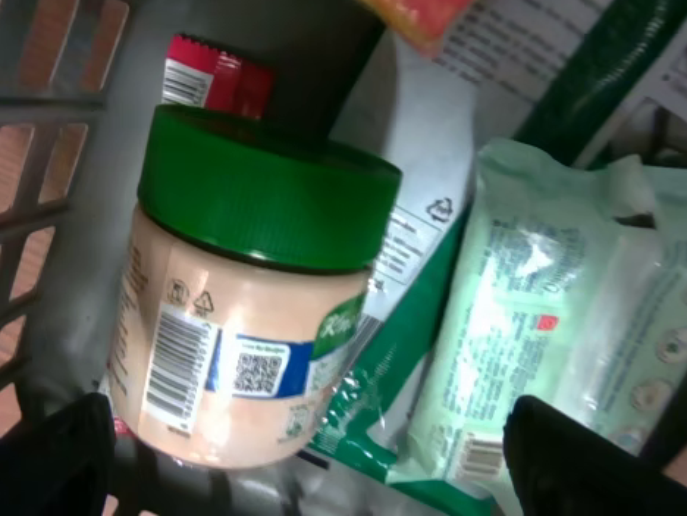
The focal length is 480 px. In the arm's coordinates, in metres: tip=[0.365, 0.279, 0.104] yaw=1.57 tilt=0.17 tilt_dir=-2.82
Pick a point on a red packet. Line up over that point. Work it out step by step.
Red packet: pixel (212, 80)
Spot straight below the gripper: (307, 368)
Error right in the picture: about -0.034 m
Error up in the picture: about 0.068 m
Picture right, in the arm's axes = (cos(yaw), sin(yaw)) = (cos(1.57), sin(1.57)) = (0.001, 1.000)
Picture up, in the arm's axes = (-sin(yaw), cos(yaw)) = (-1.000, 0.001)
Move = error right * picture right + error up * picture up = -0.034 * (0.001, 1.000) + 0.068 * (-1.000, 0.001) = (-0.068, -0.034) m
Goal = tip + move = (0.365, 0.279) + (-0.068, -0.034) = (0.297, 0.245) m
Length of the move = sqrt((-0.068)^2 + (-0.034)^2) = 0.076 m
Lined up before moving (within 0.02 m)? 0.076 >= 0.02, so no
